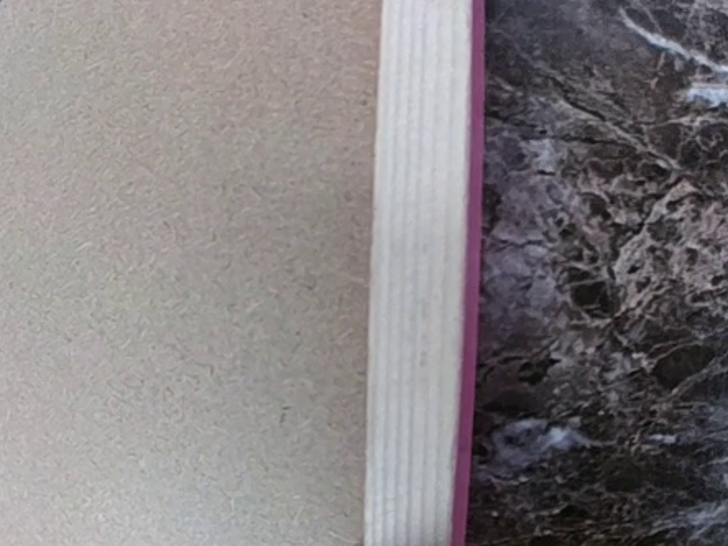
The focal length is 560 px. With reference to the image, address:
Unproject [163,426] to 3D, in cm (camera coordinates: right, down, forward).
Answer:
(-4.3, 3.2, 11.2)

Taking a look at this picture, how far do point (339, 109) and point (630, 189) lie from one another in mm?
54

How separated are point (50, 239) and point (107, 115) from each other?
0.105 ft

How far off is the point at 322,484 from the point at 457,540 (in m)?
0.03

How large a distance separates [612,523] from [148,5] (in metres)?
0.14

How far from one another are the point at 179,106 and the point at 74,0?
49 millimetres

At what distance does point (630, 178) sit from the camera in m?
0.09

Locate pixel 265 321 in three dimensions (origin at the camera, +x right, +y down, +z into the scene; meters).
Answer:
(-0.019, 0.009, 0.105)

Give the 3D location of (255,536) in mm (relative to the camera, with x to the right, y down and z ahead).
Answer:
(-23, 54, 106)

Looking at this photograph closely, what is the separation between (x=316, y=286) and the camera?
0.10 m

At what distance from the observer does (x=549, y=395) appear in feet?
0.31

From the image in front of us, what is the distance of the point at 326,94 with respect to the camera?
10.1cm

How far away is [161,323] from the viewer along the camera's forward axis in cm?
11.1

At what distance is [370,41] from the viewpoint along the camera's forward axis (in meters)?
0.10

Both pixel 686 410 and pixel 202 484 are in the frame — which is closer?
pixel 686 410

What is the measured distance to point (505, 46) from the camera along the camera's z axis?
0.10 metres

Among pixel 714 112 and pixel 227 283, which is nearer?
pixel 714 112

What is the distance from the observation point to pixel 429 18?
88 mm

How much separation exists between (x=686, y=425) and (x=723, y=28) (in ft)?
0.24

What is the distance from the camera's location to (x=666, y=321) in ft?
0.29

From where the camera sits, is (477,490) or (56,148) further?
(56,148)
